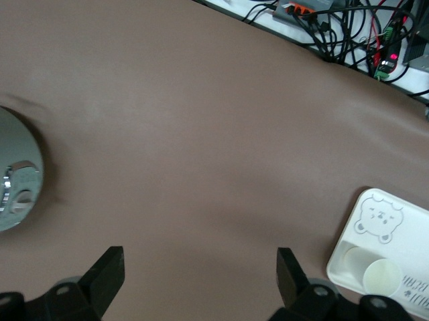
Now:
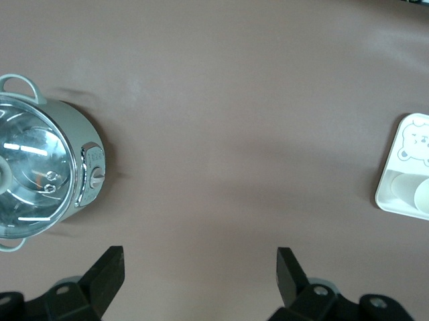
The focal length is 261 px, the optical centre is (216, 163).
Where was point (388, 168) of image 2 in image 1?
[343, 239]
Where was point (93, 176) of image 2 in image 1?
[17, 200]
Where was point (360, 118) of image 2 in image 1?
[322, 183]
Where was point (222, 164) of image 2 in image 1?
[172, 207]
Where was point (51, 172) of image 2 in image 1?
out of view
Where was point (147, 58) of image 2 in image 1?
[112, 82]
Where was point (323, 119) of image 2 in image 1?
[285, 178]
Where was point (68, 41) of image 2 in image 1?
[29, 47]
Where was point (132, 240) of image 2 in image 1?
[55, 275]
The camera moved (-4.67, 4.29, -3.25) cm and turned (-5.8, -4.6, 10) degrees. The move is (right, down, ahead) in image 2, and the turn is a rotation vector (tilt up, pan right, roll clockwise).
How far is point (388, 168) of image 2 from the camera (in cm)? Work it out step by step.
Same point in image 1: (343, 239)
Lens distortion: small
With the camera's turn undone = (343, 239) rotated by (5.8, 4.6, -10) degrees = (377, 189)
Shift in y = 189 - 168 = 21 px
Pixels from centre = 189 - 163 = 26 px
Depth = (focal length · move down - pixels from centre · move ahead) / shift = (261 · 4.29 - 26 · (-3.25)) / 21 = (1119.69 - (-84.5)) / 21 = 1204.19 / 21 = 57.3 cm
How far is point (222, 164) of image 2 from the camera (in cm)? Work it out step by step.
Same point in image 1: (172, 207)
Lens distortion: small
With the camera's turn undone = (172, 207) rotated by (5.8, 4.6, -10) degrees = (199, 185)
Shift in x = 199 - 222 = -23 px
Pixels from centre = 199 - 216 = -17 px
Depth = (focal length · move right - pixels from centre · move ahead) / shift = (261 · (-4.67) - (-17) · (-3.25)) / (-23) = (-1218.87 - 55.25) / (-23) = -1274.12 / (-23) = 55.4 cm
